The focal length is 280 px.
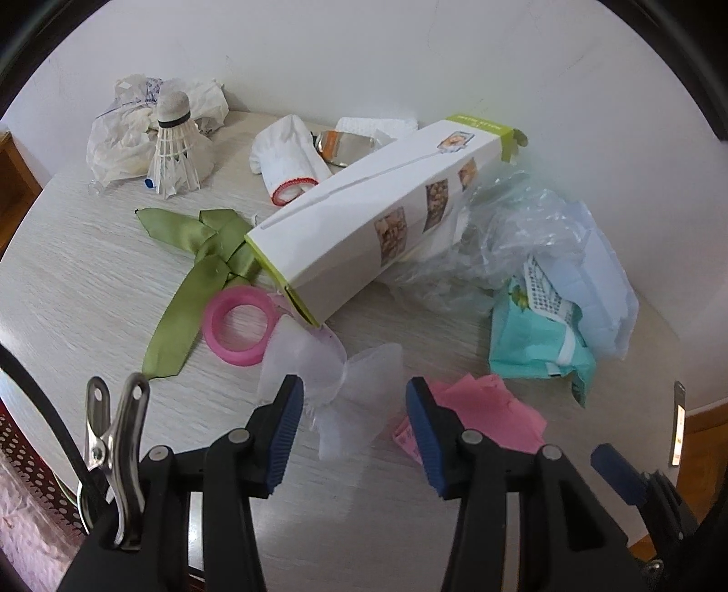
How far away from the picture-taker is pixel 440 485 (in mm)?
62

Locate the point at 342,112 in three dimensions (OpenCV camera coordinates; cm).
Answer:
(-0.9, -19.7, 22.6)

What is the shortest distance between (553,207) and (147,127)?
1.061 ft

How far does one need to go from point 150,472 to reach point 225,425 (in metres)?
0.087

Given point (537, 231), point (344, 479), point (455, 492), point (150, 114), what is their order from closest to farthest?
point (455, 492) → point (537, 231) → point (344, 479) → point (150, 114)

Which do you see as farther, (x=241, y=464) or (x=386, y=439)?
(x=386, y=439)

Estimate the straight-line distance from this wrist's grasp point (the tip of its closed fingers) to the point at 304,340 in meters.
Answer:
0.031

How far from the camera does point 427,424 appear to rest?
8.5 centimetres

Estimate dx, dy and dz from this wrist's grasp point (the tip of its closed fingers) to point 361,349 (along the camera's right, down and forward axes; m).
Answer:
(0.006, -0.011, 0.033)

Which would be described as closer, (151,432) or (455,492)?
(455,492)

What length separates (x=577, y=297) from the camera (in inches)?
5.92

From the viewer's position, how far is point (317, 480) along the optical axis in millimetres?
133

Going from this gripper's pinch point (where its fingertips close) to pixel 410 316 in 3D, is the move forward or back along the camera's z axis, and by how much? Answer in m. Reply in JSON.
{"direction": "forward", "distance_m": 0.046}

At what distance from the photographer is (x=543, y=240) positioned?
0.110 m

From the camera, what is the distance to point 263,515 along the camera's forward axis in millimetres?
119

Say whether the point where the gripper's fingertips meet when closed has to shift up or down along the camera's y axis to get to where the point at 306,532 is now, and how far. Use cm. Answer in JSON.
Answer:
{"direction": "down", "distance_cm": 9.2}

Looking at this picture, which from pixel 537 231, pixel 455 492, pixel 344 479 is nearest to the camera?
pixel 455 492

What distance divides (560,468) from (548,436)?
0.502 ft

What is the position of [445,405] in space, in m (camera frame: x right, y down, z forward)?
(0.048, 0.049, 0.131)

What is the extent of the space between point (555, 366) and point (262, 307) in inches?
7.28

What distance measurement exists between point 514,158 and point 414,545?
0.956 ft

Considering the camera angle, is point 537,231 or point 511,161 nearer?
point 537,231

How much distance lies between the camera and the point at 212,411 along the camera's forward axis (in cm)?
13.7

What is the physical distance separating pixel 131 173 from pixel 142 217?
0.060 meters

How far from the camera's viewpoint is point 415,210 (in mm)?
132

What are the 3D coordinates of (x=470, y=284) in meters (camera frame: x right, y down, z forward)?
(0.072, -0.016, 0.157)

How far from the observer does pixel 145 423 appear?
4.89 inches
